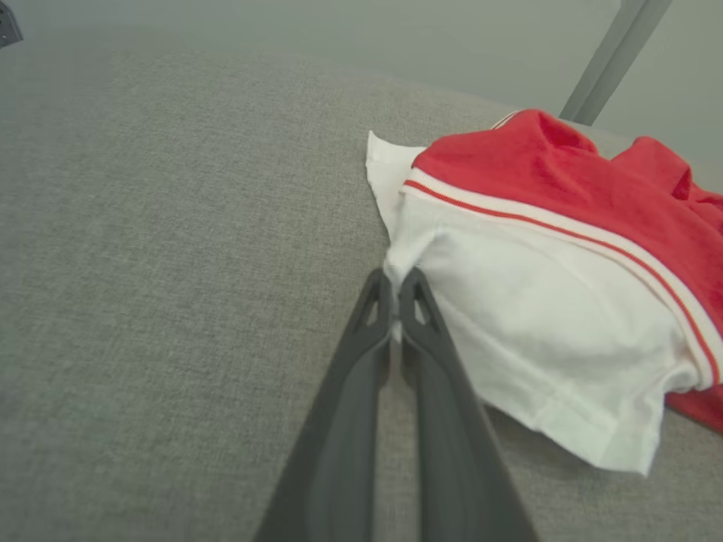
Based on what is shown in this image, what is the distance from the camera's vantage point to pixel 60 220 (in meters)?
0.16

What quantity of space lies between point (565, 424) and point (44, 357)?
0.571 feet

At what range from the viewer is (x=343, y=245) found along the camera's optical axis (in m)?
0.17

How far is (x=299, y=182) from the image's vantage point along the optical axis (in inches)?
7.71

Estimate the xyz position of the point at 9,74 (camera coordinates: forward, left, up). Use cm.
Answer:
(23.4, 22.7, 12.7)

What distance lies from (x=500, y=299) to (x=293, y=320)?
0.254 feet

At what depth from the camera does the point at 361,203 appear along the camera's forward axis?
192 millimetres

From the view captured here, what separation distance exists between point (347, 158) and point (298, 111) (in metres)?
0.06

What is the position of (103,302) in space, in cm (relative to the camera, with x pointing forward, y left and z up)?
(13.9, 9.4, -1.2)

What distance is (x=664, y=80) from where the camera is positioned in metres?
0.57

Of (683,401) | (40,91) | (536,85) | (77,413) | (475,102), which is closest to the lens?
(77,413)

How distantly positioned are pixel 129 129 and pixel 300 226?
11.8 cm

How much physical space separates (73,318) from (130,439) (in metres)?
0.05

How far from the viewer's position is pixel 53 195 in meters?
0.17

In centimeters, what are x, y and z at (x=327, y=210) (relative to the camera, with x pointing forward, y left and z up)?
(18.6, 1.7, 3.1)

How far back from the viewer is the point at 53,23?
0.59 m

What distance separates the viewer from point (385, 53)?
584 mm

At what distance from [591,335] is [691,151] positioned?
32.14 inches

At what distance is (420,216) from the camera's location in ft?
0.53

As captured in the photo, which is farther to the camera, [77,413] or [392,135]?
[392,135]

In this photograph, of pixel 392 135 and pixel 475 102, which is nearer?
pixel 392 135

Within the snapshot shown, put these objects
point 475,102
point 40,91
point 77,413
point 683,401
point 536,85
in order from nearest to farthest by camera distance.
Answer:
point 77,413, point 683,401, point 40,91, point 475,102, point 536,85

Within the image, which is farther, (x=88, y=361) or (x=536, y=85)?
(x=536, y=85)
